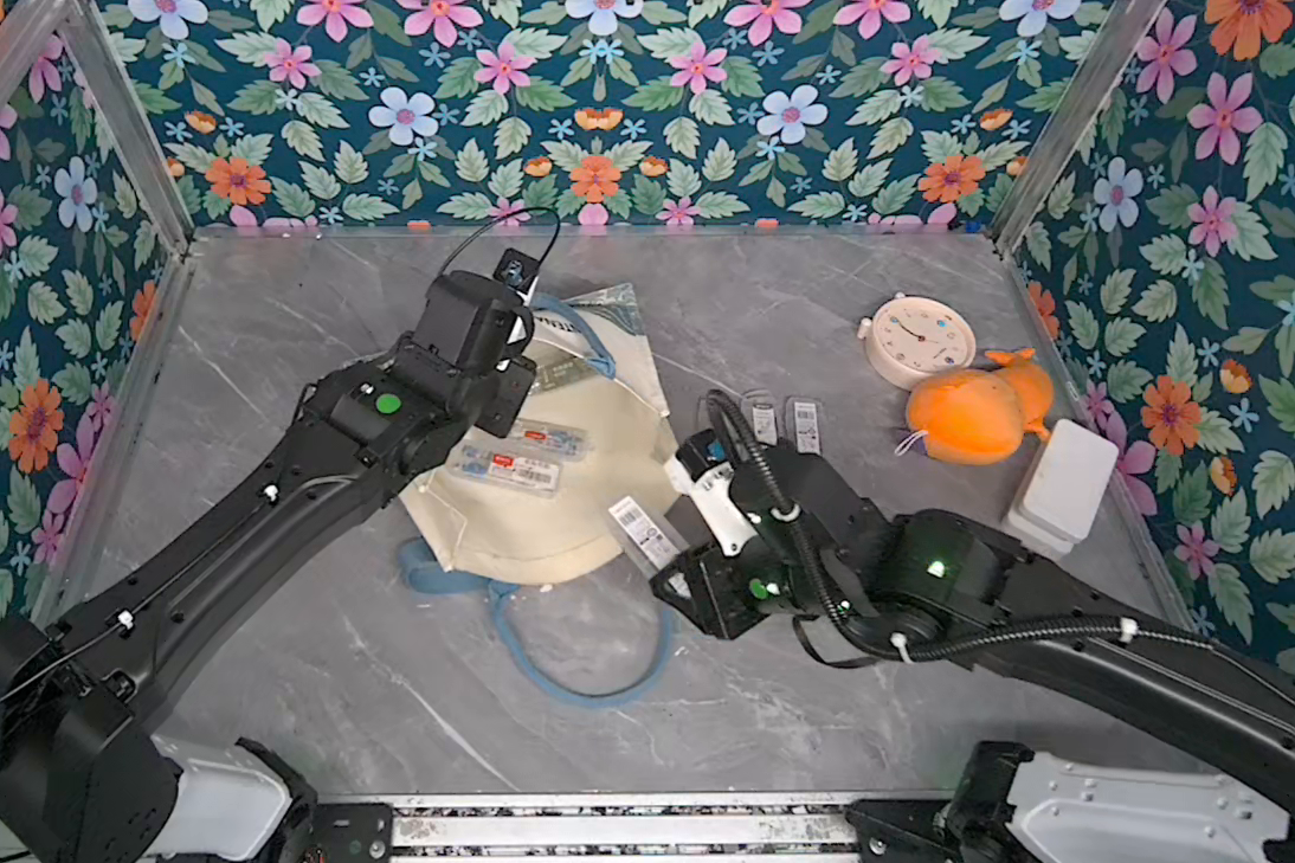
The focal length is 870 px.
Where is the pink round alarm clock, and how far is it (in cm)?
(904, 340), 108.1 cm
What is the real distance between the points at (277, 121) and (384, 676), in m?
0.696
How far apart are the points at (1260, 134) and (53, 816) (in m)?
1.090
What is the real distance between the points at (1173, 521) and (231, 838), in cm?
98.8
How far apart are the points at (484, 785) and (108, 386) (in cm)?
68.4
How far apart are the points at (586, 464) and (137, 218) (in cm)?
70.6
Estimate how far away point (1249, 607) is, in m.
0.859
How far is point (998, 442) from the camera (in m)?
0.937
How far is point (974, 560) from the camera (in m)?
0.520
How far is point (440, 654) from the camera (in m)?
0.876
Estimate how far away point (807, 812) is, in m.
0.783
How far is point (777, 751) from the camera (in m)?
0.814
